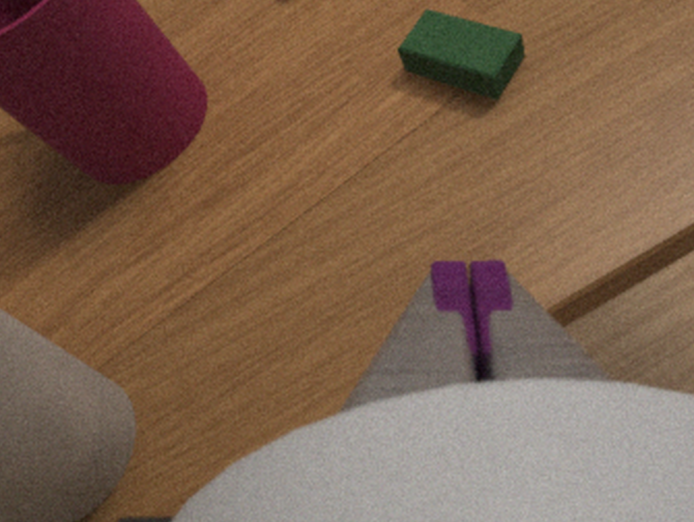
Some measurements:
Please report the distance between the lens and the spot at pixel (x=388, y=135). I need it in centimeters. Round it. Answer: 31 centimeters
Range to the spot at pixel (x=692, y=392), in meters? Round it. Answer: 0.76 meters
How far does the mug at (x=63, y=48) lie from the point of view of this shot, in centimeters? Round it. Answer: 28 centimeters
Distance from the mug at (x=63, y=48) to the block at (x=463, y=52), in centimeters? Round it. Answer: 18 centimeters
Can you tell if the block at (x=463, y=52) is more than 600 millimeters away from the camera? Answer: nope
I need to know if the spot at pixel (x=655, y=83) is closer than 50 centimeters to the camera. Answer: yep
